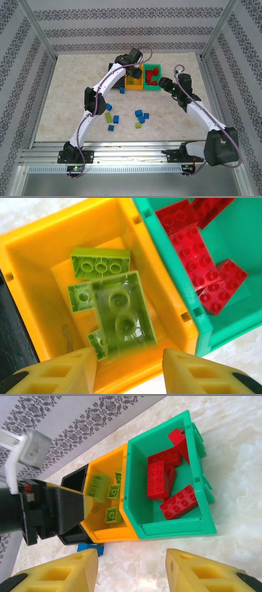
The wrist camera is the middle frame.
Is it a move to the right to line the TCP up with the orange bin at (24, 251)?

no

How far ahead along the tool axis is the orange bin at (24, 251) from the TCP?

7.3 cm

